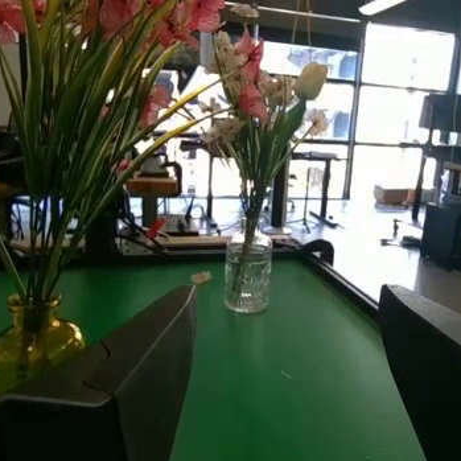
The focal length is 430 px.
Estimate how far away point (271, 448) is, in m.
0.343
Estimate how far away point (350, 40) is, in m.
5.011
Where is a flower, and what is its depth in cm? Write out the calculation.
Position in the image: (315, 73)
Opposite edges: (302, 98), (319, 65)
Span in pixels = sqrt((319 - 302)^2 + (98 - 65)^2) = 37 px
Physical span: about 4.1 cm
Depth = focal length * physical span / span in pixels = 430 * 4.1 / 37 = 47.6 cm
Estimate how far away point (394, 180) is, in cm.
536.9
